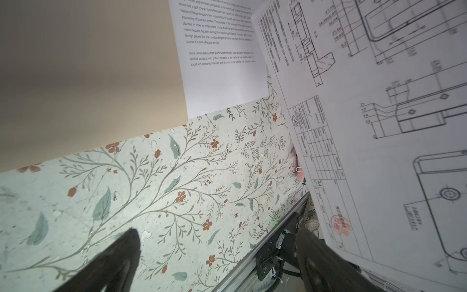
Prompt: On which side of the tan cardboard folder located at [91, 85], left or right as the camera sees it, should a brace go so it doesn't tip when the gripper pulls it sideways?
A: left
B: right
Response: B

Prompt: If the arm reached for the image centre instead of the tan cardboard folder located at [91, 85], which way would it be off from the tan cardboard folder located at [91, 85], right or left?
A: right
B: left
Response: A

